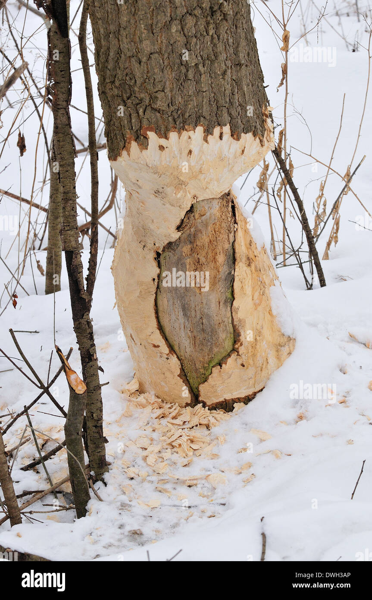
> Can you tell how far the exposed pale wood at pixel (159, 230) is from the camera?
157.2 centimetres
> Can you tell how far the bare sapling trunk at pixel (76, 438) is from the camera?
133.3 centimetres
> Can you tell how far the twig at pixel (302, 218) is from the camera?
225.0 centimetres
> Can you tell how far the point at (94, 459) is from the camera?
146.1 centimetres
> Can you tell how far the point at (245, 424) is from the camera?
168.5 centimetres
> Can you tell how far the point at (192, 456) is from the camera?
161.2 centimetres
